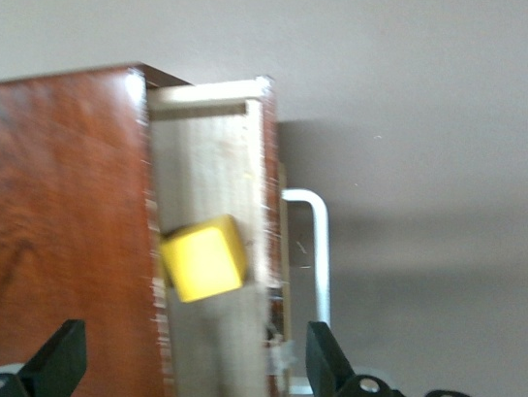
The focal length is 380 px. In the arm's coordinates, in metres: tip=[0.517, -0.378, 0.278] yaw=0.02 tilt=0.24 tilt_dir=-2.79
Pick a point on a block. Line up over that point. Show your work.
Block: at (203, 255)
Going straight down, the gripper lands at: (246, 237)
Gap right in the image ≈ -0.026 m
Gap up in the image ≈ -0.004 m
Image right, in the arm's axes = (cos(yaw), sin(yaw)) = (cos(0.02), sin(0.02)) = (1.000, 0.020)
Image up, in the arm's axes = (-sin(yaw), cos(yaw)) = (-0.020, 1.000)
Move = gap right · image right + gap up · image up = -0.026 · (1.000, 0.020) + (-0.004) · (-0.020, 1.000) = (-0.026, -0.005) m
Target = tip + move = (0.517, -0.378) + (-0.026, -0.005) = (0.491, -0.383) m
Distance to move = √((-0.026)² + (-0.005)²) = 0.026 m
Already lined up (within 0.02 m)? 0.026 ≥ 0.02, so no
